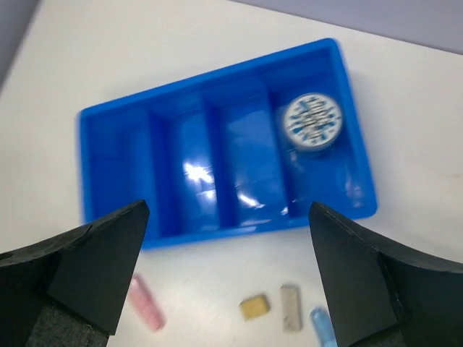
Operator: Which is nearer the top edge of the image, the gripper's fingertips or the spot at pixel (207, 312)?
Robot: the gripper's fingertips
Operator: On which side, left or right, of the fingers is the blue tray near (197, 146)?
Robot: left
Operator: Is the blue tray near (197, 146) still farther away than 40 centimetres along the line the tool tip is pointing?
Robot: no
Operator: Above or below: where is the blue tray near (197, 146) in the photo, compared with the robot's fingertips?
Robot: above
